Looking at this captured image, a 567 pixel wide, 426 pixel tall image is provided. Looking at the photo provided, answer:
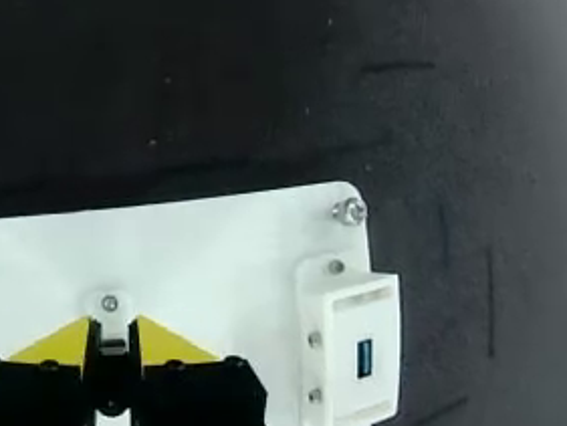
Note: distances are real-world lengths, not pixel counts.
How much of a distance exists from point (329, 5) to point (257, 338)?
13.6 centimetres

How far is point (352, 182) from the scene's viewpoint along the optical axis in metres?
0.166

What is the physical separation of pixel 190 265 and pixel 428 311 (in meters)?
0.108

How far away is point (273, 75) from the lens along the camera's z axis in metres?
0.157

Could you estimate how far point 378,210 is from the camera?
0.557 feet

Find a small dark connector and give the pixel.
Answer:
(109, 392)

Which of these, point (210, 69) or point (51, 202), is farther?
point (210, 69)

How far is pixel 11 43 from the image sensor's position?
121mm

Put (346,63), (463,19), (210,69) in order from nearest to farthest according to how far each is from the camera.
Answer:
(210,69)
(346,63)
(463,19)

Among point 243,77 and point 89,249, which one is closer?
point 89,249

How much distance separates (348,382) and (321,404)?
0.011m

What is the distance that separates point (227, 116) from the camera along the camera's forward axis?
5.86 inches

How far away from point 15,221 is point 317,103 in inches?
4.62

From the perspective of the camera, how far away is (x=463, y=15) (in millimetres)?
204

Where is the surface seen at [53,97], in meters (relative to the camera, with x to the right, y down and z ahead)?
(-0.077, -0.040, 0.127)

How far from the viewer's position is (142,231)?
129 mm

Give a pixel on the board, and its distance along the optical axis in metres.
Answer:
[218,255], 0.137 metres

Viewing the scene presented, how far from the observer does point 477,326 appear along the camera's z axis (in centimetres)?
18.9

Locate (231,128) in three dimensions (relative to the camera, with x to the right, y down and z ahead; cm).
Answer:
(-1.8, -3.0, 14.9)
